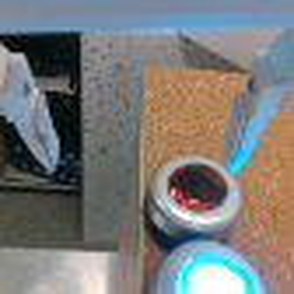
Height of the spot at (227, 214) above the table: 37 mm.
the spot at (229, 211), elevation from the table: 38 mm.
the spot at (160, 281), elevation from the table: 38 mm.
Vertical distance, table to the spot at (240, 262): 45 mm.
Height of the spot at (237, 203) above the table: 38 mm.
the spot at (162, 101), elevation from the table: 0 mm.
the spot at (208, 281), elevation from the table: 44 mm.
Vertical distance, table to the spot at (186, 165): 41 mm.
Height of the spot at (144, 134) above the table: 0 mm.
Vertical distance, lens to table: 237 mm.
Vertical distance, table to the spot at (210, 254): 44 mm.
